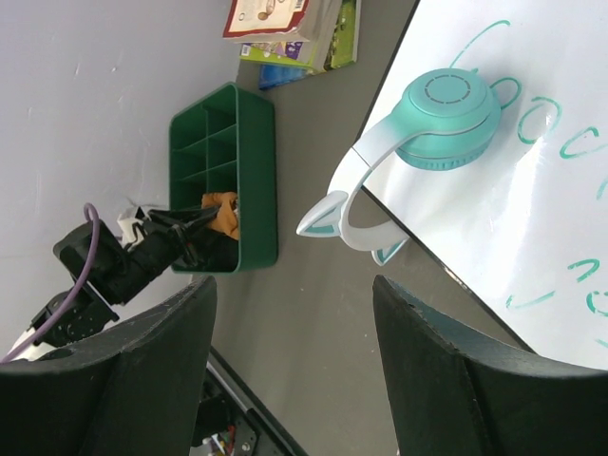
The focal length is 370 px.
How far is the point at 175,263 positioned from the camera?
0.613 m

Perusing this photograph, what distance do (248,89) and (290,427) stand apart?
59.5cm

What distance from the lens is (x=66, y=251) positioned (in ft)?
1.523

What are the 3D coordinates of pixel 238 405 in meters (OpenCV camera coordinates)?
(-0.119, 0.319, 0.678)

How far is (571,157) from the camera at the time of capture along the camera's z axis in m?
0.277

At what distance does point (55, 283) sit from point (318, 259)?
1.781ft

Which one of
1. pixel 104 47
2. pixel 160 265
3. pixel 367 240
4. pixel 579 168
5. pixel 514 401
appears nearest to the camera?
pixel 514 401

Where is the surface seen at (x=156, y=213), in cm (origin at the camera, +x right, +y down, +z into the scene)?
(-23.3, -2.8, 58.5)

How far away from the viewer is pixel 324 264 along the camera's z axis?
548mm

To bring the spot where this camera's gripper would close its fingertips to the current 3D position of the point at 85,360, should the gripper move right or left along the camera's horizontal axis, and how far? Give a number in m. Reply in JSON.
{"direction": "left", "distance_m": 0.036}

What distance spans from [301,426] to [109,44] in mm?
710

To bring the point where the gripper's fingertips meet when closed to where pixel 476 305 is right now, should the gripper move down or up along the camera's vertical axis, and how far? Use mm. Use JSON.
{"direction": "down", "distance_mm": 58}

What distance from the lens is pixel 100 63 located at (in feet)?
2.086

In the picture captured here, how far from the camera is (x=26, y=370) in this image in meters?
0.052

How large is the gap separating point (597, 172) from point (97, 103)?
722mm

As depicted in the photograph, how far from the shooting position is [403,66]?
0.389 metres

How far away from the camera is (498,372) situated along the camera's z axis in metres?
0.058

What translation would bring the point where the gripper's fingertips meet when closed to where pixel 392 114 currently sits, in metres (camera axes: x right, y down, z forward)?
(0.074, -0.113, 0.145)

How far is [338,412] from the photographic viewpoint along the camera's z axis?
52.4 centimetres

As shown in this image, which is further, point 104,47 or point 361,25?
point 104,47

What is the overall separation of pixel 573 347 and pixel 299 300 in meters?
0.366

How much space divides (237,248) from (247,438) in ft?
1.109

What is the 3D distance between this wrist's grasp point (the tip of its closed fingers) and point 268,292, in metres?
0.500

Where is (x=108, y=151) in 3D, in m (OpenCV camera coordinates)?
(-0.368, -0.150, 0.697)

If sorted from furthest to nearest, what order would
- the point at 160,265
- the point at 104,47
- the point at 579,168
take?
the point at 104,47 > the point at 160,265 > the point at 579,168

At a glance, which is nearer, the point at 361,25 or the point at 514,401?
the point at 514,401

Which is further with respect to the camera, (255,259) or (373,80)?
(255,259)
